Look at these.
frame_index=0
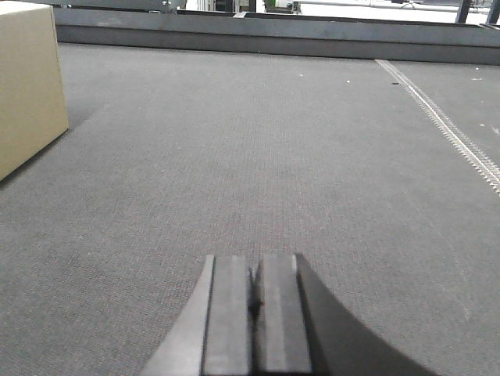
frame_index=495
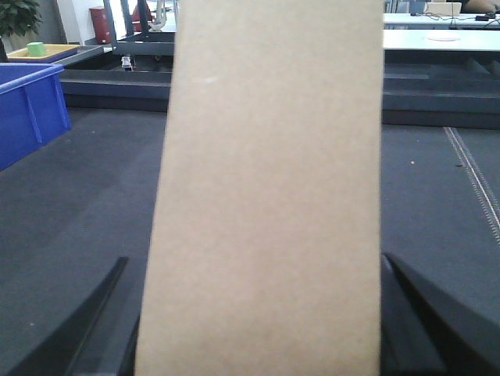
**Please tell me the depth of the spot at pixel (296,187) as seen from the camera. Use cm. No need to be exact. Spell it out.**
Eight centimetres

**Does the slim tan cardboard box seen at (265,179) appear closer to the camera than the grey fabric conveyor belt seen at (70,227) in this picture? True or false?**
True

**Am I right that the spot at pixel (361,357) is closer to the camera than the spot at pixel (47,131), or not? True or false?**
True

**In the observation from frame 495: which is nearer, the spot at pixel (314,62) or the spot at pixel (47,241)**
The spot at pixel (314,62)

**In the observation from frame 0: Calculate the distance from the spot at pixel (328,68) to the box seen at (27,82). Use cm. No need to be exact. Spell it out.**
Sixty centimetres

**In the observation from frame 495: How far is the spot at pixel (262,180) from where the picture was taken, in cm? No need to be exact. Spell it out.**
Eight centimetres

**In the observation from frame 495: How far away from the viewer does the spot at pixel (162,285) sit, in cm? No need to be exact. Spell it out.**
Eight centimetres

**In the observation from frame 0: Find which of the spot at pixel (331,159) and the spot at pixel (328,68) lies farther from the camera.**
The spot at pixel (328,68)

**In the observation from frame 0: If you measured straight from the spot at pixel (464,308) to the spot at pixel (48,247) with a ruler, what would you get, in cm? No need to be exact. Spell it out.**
Thirty-one centimetres

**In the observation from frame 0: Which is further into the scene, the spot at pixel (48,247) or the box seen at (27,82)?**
The box seen at (27,82)

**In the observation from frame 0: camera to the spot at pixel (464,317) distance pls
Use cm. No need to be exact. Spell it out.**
Twenty-six centimetres

